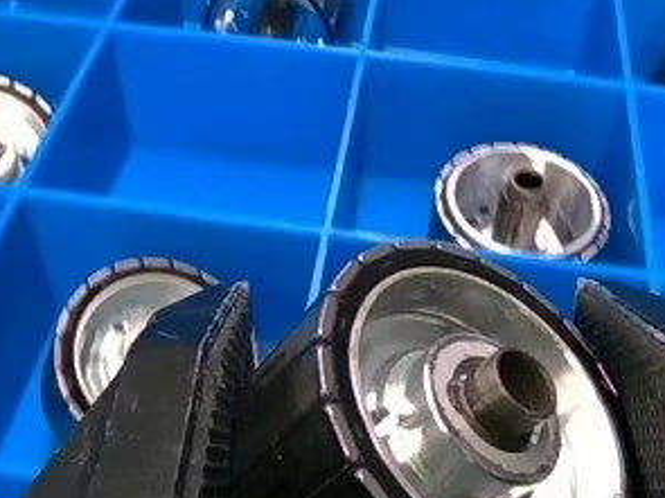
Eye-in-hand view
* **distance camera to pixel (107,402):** 7.3 centimetres
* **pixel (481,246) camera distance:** 16.5 centimetres
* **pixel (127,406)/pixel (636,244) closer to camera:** Pixel (127,406)
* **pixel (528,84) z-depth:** 17.7 centimetres
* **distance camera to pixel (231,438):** 8.3 centimetres
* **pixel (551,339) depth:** 9.0 centimetres
